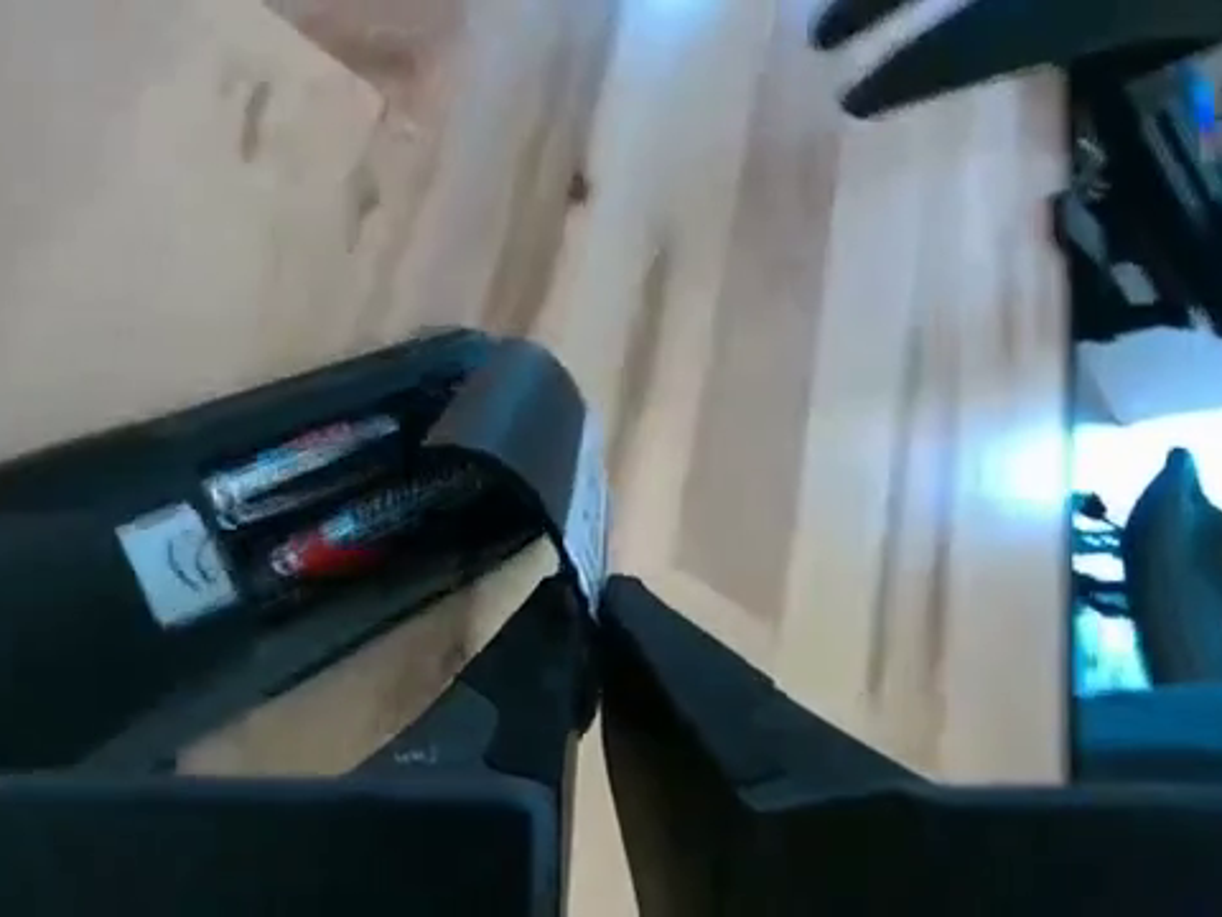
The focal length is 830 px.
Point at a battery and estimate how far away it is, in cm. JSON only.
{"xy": [260, 487], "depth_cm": 11.3}
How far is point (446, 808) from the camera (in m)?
0.035
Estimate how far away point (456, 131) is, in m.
0.161
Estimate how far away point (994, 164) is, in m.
0.329
